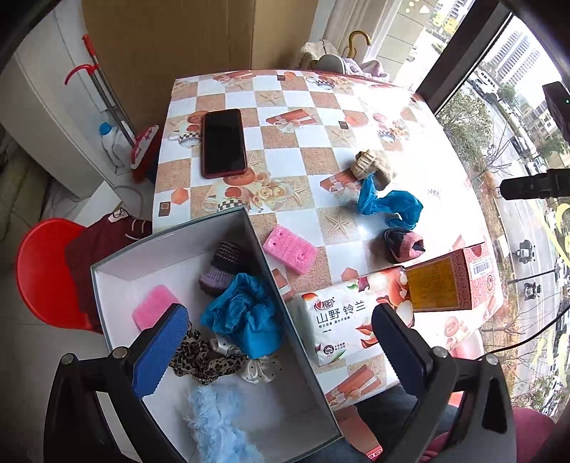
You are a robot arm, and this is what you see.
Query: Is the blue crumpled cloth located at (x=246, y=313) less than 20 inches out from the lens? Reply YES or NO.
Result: YES
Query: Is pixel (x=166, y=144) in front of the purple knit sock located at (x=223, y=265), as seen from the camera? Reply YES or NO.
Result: NO
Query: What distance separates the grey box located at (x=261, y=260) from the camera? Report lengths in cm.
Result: 22.6 centimetres
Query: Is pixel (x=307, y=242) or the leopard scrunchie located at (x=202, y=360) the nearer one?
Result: the leopard scrunchie located at (x=202, y=360)
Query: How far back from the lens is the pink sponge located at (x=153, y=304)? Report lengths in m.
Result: 0.250 metres
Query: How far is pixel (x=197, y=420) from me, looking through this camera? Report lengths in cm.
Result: 18.1 centimetres
